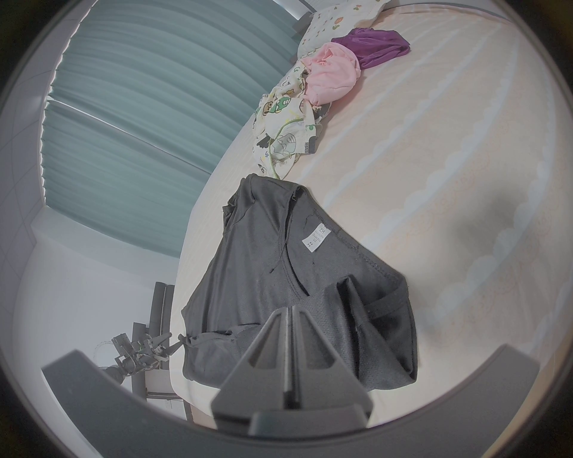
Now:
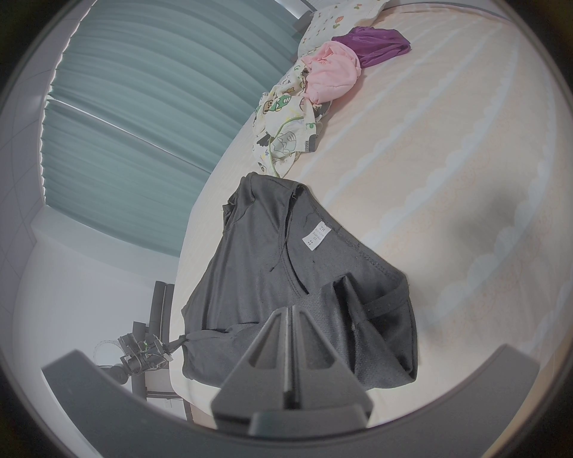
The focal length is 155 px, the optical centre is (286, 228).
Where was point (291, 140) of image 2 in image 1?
[291, 142]
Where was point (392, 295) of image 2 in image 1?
[391, 296]
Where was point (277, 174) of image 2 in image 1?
[276, 176]
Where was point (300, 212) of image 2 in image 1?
[300, 214]
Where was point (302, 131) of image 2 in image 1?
[302, 133]
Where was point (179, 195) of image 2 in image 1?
[179, 196]
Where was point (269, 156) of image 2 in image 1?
[269, 157]
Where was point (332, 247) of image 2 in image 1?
[331, 248]
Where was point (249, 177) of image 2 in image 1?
[249, 178]
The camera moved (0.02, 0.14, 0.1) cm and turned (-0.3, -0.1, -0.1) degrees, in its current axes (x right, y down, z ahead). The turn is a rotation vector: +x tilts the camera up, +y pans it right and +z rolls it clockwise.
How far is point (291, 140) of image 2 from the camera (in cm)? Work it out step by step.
Same point in image 1: (291, 142)
Lens distortion: too large to triangulate
Depth ≈ 24.3 cm
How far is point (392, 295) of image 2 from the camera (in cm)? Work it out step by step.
Same point in image 1: (391, 296)
Lens distortion: too large to triangulate
Depth ≈ 9.2 cm
